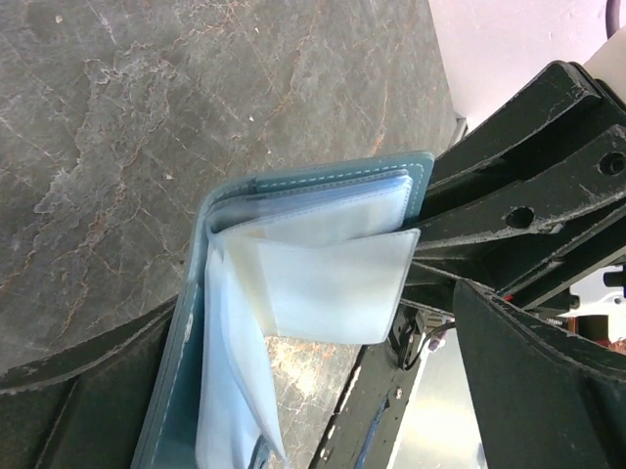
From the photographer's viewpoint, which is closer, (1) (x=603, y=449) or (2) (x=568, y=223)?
(1) (x=603, y=449)

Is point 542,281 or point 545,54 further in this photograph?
point 545,54

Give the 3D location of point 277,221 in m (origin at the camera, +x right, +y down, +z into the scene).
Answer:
(-0.010, -0.004, 0.124)

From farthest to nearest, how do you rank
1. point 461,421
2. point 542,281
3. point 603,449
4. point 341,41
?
point 461,421 → point 341,41 → point 542,281 → point 603,449

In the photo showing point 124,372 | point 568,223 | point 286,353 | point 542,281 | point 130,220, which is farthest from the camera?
point 286,353

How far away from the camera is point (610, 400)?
59 millimetres

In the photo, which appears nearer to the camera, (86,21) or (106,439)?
(106,439)

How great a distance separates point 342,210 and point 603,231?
10.5 centimetres

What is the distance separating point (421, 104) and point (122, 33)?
0.376m

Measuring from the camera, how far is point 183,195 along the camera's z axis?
0.220 m

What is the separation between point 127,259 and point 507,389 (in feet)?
0.538

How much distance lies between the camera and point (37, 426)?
0.203 ft

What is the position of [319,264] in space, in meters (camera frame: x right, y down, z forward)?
(0.002, 0.010, 0.140)

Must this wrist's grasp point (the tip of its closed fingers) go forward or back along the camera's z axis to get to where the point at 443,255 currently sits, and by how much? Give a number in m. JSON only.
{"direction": "forward", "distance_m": 0.022}

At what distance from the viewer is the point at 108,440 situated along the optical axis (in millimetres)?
80

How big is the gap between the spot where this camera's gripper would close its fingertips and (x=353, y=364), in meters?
0.231

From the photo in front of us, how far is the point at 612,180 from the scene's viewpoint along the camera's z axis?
13.2cm

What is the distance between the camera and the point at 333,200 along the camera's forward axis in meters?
0.129

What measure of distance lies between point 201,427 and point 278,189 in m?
0.067

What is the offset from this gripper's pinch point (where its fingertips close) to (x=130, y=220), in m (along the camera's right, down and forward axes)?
(-0.090, -0.025, 0.047)

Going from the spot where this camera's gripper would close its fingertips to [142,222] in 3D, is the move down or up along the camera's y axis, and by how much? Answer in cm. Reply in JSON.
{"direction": "up", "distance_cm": 2.5}

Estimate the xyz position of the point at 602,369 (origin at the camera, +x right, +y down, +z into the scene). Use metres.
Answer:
(0.049, 0.023, 0.068)

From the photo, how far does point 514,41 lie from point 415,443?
0.517 m

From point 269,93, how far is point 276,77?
0.015 meters

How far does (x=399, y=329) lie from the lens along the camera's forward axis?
0.420 m

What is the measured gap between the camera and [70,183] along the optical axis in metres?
0.176

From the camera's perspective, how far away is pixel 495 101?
60.1cm
